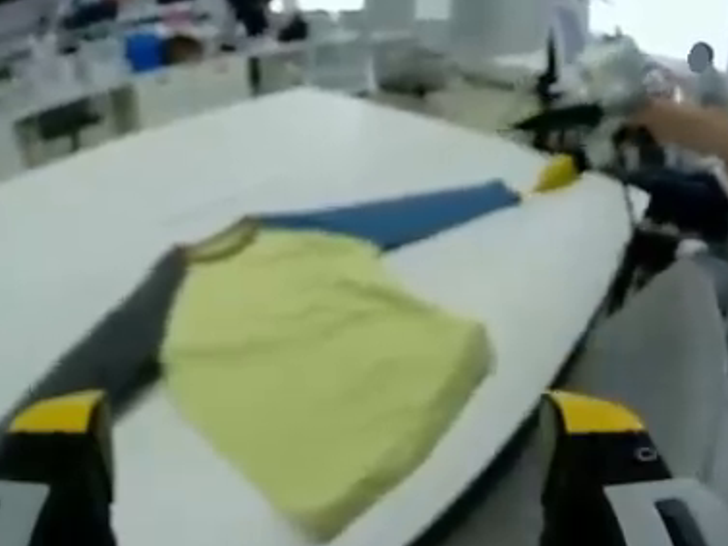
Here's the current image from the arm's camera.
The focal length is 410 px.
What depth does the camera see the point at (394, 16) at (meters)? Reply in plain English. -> The point at (394, 16) is at a depth of 3.97m.
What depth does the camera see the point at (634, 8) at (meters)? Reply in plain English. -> The point at (634, 8) is at a depth of 2.69m.
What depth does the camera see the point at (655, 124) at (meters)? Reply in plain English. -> The point at (655, 124) is at a depth of 0.35m.
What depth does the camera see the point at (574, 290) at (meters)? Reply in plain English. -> The point at (574, 290) is at a depth of 0.50m.
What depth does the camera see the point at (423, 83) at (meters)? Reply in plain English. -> The point at (423, 83) is at a depth of 3.55m.
